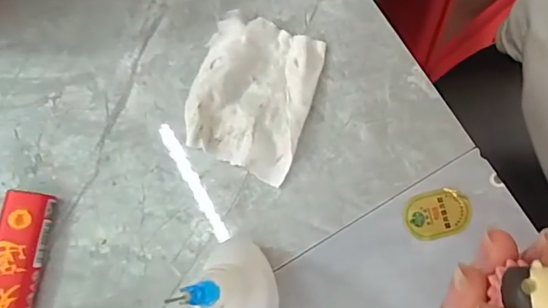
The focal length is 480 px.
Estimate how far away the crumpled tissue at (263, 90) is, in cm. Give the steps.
Endpoints: (272, 22), (220, 160)
Real size ~ 6.3 cm
Apparent size = sqrt((272 - 220)**2 + (160 - 22)**2) = 147 px
Depth = focal length * real size / apparent size = 480 * 6.3 / 147 = 20.6 cm
